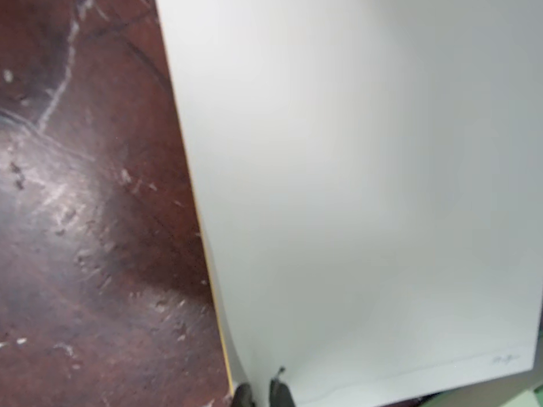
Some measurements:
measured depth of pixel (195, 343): 11.4 centimetres
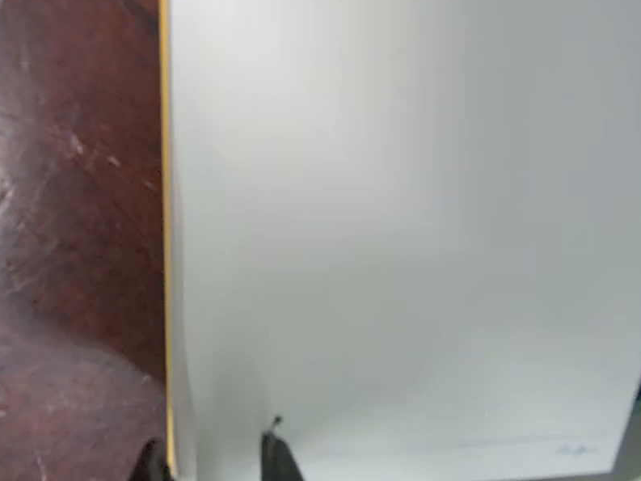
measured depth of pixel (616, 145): 11.3 centimetres
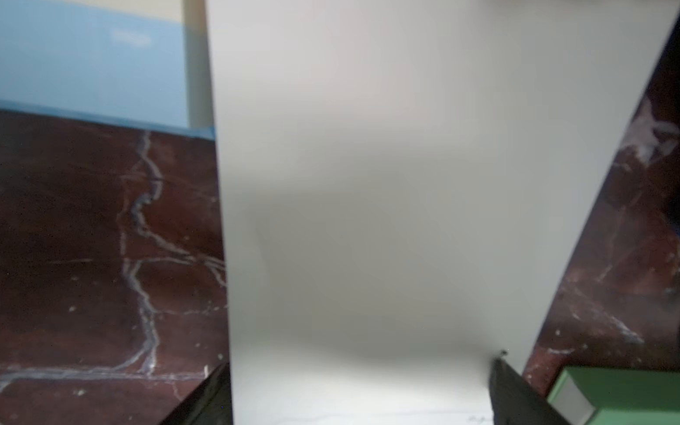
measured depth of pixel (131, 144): 7.6 centimetres
